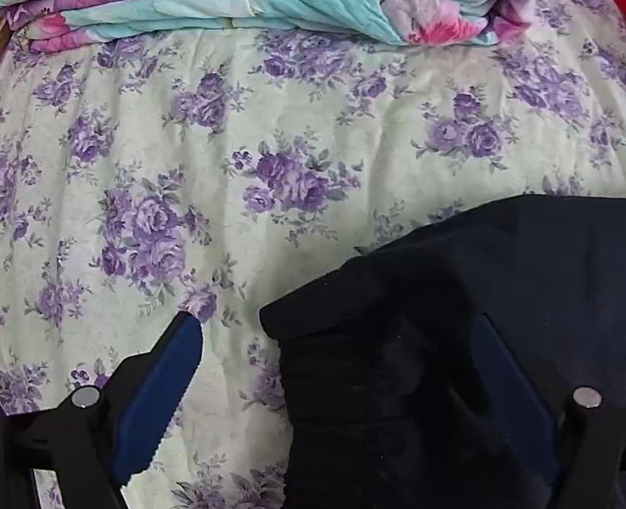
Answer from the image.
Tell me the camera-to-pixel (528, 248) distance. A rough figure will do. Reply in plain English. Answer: In camera coordinates, pixel (528, 248) has a depth of 15 centimeters.
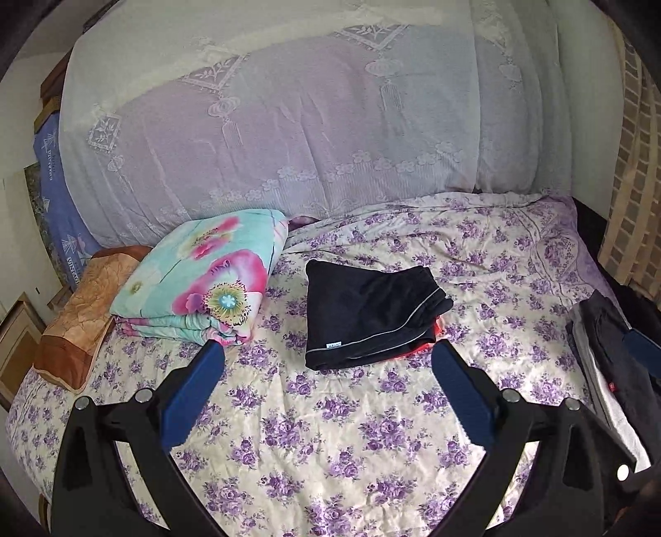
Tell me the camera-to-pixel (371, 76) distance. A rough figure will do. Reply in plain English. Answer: In camera coordinates, pixel (371, 76) has a depth of 51 centimeters.
